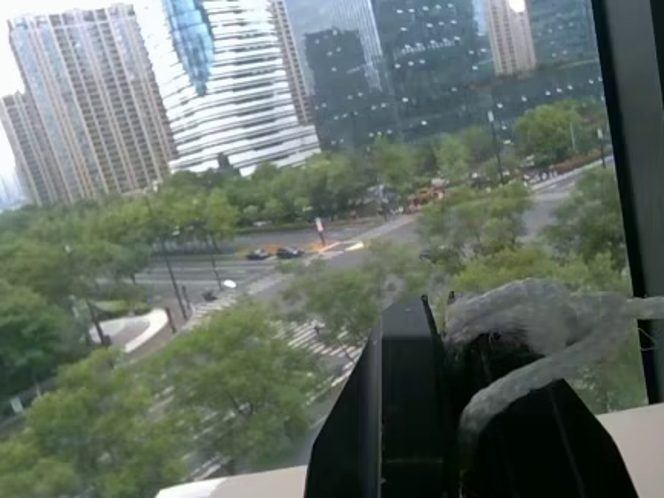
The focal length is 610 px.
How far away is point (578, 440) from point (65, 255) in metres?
1.063

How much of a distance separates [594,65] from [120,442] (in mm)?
1021

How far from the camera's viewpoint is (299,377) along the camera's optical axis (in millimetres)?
1053

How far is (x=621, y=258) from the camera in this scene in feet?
3.311

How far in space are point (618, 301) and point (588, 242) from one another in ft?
3.301

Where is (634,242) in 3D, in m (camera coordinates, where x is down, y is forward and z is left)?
(-0.011, 0.993, -0.515)

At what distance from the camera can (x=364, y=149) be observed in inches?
38.58

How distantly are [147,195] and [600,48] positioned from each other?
76.0 cm

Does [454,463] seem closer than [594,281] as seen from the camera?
Yes

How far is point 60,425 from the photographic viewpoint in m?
1.068

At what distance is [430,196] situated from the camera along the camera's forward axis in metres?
0.991

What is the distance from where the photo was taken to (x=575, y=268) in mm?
1013

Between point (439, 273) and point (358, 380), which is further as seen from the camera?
point (439, 273)

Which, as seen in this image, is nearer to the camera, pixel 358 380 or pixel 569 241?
pixel 358 380

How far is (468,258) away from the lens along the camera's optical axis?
101.0 cm

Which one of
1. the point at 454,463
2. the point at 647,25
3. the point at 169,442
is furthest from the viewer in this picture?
the point at 169,442

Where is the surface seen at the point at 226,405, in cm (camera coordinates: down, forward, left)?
(27.4, 106.3, 18.3)

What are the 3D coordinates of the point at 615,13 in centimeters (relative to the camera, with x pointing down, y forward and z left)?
(-35.2, 87.3, -42.1)

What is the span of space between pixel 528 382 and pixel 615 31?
0.977 m

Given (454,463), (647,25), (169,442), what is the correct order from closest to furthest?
(454,463), (647,25), (169,442)

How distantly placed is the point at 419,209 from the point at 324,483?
94.6 centimetres

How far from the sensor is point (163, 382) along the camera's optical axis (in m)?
1.055

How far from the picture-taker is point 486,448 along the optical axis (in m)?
0.064
